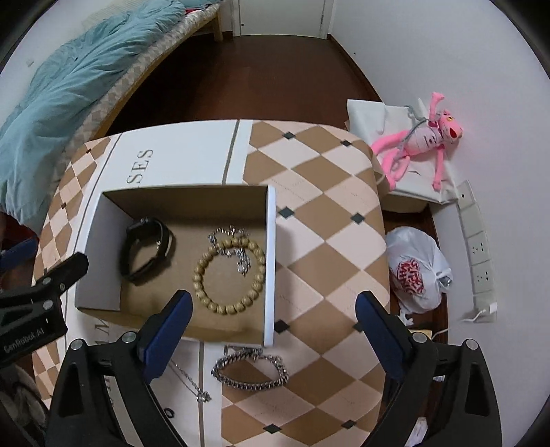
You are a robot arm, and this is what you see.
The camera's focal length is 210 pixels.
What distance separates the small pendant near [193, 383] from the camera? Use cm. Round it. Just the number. 17
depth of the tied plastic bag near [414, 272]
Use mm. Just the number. 483
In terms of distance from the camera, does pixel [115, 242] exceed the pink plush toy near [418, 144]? nope
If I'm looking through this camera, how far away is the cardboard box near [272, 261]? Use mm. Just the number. 144
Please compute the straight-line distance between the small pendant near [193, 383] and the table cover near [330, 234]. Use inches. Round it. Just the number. 9
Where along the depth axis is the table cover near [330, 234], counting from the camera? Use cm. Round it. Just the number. 23
